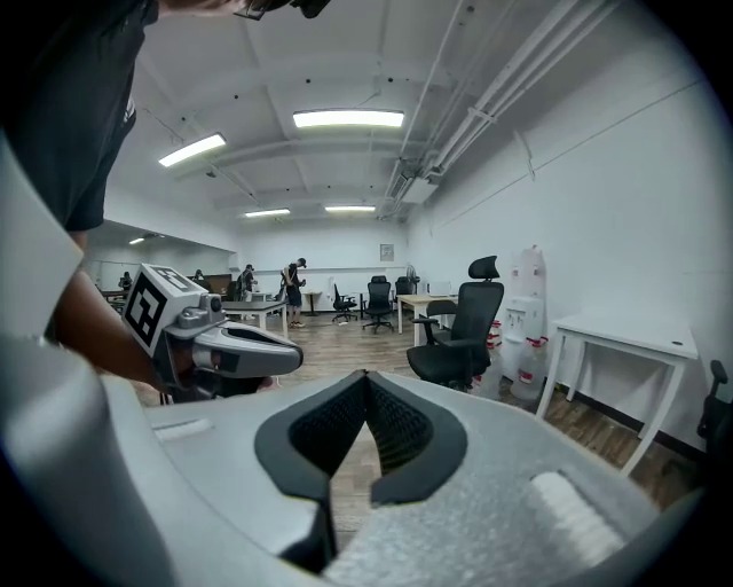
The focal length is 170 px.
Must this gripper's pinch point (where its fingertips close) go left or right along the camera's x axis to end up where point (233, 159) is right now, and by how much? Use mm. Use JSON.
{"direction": "left", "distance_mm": 2506}

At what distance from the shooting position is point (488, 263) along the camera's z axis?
3.857 feet

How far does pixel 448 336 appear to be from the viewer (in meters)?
1.783

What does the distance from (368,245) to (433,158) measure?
338.4cm

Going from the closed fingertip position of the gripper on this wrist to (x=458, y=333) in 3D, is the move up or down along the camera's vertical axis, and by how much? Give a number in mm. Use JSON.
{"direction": "down", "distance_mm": 332}

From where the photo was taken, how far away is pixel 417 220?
4.439m

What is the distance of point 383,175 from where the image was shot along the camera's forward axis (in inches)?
137.21

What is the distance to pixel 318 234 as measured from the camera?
17.122 feet

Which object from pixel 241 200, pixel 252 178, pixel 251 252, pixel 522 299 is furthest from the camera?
pixel 251 252

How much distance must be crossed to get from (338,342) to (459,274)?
242.3cm

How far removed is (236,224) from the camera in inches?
186.62

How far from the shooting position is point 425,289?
4209 mm

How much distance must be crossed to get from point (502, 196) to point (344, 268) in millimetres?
4446

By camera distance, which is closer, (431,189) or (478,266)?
(478,266)

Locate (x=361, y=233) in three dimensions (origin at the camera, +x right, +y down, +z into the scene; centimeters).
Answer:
(-16.1, -174.5, 532.3)

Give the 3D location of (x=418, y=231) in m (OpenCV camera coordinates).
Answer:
(1.413, -1.546, 4.421)

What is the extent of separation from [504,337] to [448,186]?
2.781 metres

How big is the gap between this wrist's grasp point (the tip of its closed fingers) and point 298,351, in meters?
0.080

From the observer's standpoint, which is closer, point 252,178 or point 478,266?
point 478,266

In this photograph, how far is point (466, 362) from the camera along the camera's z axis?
940 millimetres

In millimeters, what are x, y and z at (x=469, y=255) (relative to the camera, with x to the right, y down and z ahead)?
(1631, -525, 2475)

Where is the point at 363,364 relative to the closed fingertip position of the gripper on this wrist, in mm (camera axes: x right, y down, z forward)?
(-29, 917, 1981)

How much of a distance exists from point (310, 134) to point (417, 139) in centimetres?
180.5

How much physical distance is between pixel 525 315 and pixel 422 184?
2736 millimetres

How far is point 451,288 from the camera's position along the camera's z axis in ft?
9.907

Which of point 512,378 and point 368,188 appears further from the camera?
point 368,188

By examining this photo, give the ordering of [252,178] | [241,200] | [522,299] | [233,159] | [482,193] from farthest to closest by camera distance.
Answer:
[241,200] > [252,178] > [233,159] > [482,193] > [522,299]
